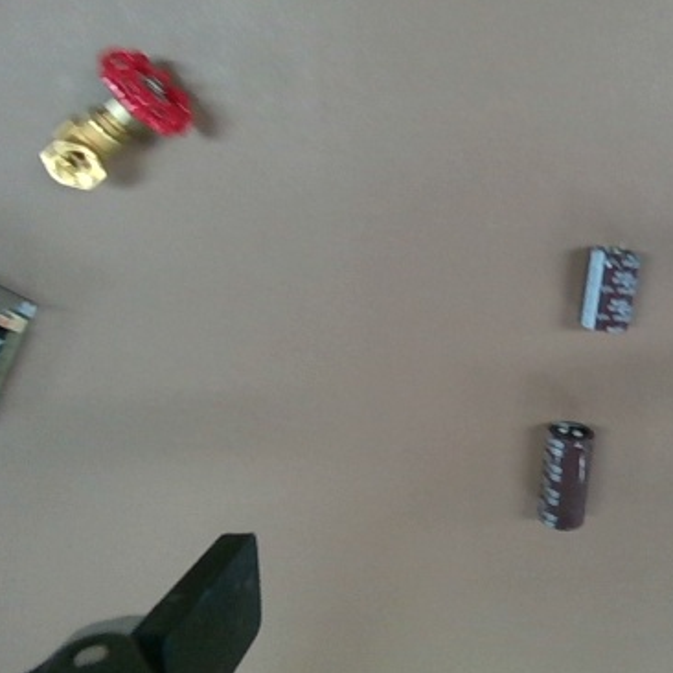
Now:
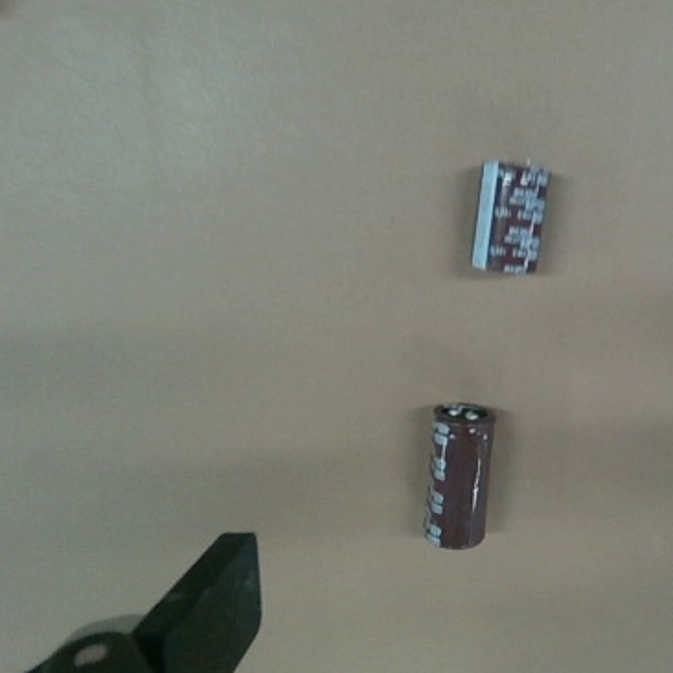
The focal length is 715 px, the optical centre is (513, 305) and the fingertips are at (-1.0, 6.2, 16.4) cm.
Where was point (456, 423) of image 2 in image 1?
[567, 440]
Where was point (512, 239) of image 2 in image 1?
[613, 308]
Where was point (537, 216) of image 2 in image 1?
[632, 290]
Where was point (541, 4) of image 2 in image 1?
[633, 125]
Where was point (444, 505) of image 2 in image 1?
[559, 499]
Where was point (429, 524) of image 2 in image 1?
[544, 512]
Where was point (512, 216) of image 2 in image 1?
[613, 291]
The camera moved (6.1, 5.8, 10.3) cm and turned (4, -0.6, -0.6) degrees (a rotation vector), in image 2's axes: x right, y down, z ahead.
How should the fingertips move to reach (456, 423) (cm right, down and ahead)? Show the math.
Match in image 1: (567, 440)
Lens distortion: small
With the camera's turn undone = (567, 440) rotated by (-4, 0.6, 0.6) degrees = (574, 493)
Shift in x = 574 - 456 = 118 px
Pixels from centre = 574 - 513 = 61 px
Depth = (focal length · move right - pixels from centre · move ahead) / shift = (715 · 6.1 - 61 · 10.3) / 118 = (4361.5 - 628.3) / 118 = 3733.2 / 118 = 31.6 cm
Right of the camera = (x - centre x) · depth / focal length = (456 - 513) · 31.6 / 715 = -2.5 cm
Down from the camera = (y - centre y) · depth / focal length = (423 - 305) · 31.6 / 715 = 5.2 cm
Offset = (right, down, depth) - fingertips = (-2.5, 5.2, 31.6) - (-1.0, 6.2, 16.4) = (-1.5, -1.0, 15.2) cm
Between the fingers? no
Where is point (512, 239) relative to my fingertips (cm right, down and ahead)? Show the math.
Match in image 1: (613, 308)
Lens distortion: small
With the camera's turn undone = (613, 308) rotated by (-4, 0.6, 0.6) degrees = (621, 359)
Shift in y = 359 - 239 = 120 px
Pixels from centre = 359 - 305 = 54 px
Depth = (focal length · move down - pixels from centre · move ahead) / shift = (715 · 5.8 - 54 · 10.3) / 120 = (4147 - 556.2) / 120 = 3590.8 / 120 = 29.9 cm
Right of the camera = (x - centre x) · depth / focal length = (512 - 513) · 29.9 / 715 = 0.0 cm
Down from the camera = (y - centre y) · depth / focal length = (239 - 305) · 29.9 / 715 = -2.8 cm
Offset = (right, down, depth) - fingertips = (0.0, -2.8, 29.9) - (-1.0, 6.2, 16.4) = (1.0, -9.0, 13.5) cm
Between the fingers? no
